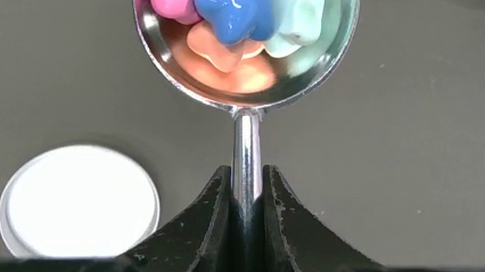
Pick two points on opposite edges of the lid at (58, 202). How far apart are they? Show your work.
Real span ≈ 8.5 cm
Edges: (0, 202), (158, 202)
Span in pixels = 158 - 0 = 158 px
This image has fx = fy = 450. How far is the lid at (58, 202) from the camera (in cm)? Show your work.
Distance from the camera = focal length × real span / span in pixels = 450 × 8.5 / 158 = 24.2 cm
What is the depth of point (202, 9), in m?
0.11
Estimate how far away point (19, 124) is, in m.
0.23
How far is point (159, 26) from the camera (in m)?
0.11
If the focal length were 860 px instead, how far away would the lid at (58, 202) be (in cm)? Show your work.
Distance from the camera = focal length × real span / span in pixels = 860 × 8.5 / 158 = 46.3 cm
